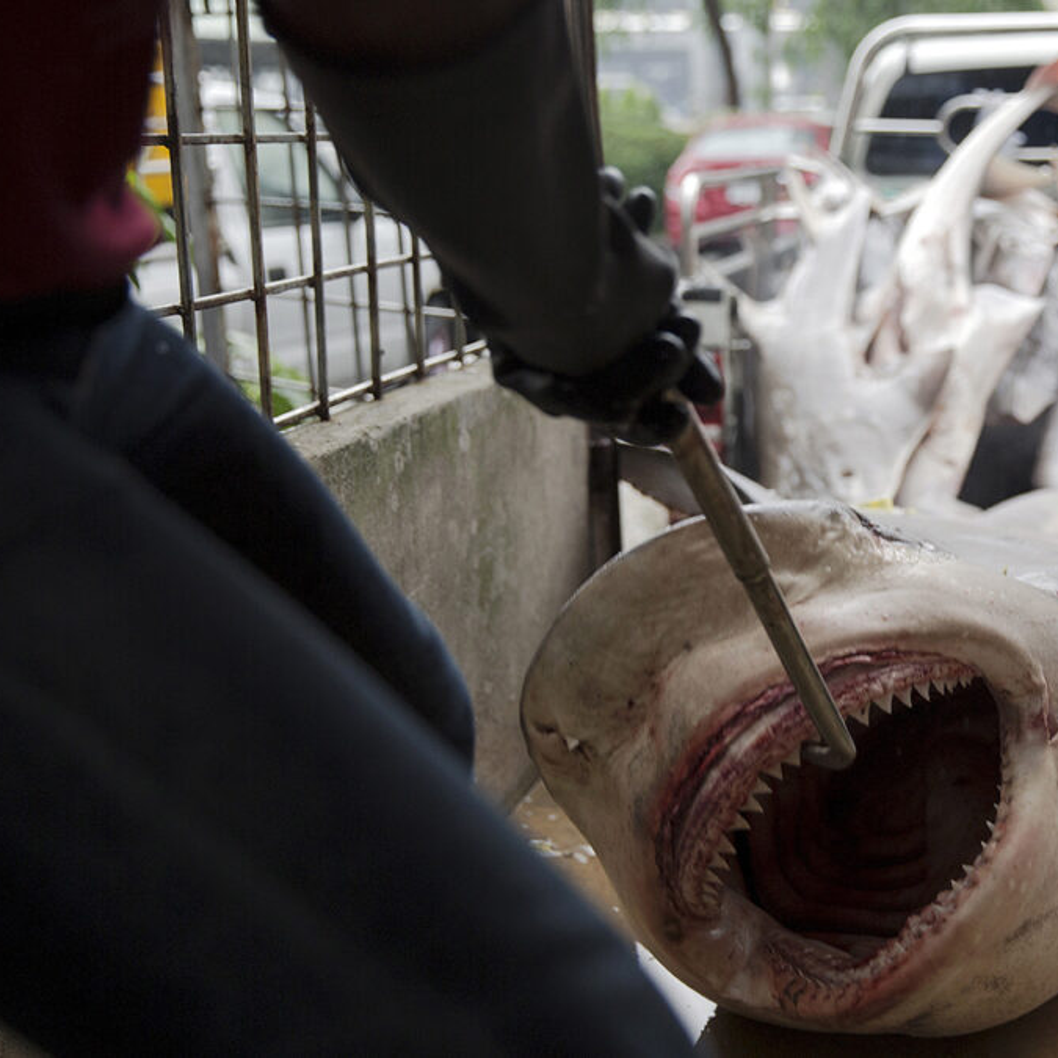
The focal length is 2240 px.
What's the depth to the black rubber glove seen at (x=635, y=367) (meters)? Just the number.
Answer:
1.54
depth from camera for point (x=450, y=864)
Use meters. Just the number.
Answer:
1.29
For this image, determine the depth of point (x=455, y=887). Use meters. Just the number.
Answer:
1.29
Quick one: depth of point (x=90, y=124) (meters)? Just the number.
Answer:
1.34
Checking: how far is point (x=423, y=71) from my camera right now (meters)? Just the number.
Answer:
1.42
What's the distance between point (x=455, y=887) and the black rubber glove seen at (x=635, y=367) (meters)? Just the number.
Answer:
0.41
